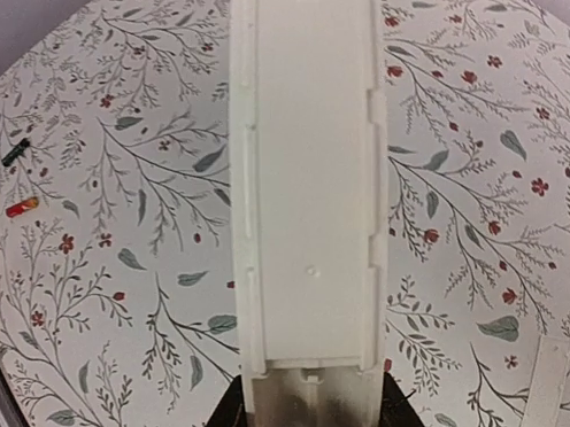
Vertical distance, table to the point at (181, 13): 0.0 cm
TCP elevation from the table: 17.7 cm
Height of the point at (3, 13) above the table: 6.0 cm
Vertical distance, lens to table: 28.3 cm
